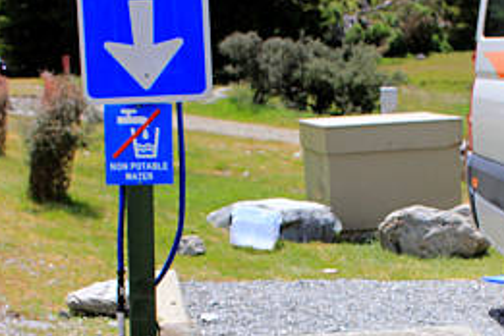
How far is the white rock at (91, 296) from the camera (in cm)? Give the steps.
Endpoints: (65, 299), (116, 299)
Real size ≈ 33.4 cm
Size in the image = 116 - 65 = 51 px
Focal length ≈ 1130 px
Depth = focal length · real size / size in the image = 1130 · 33.4 / 51 = 740.0 cm
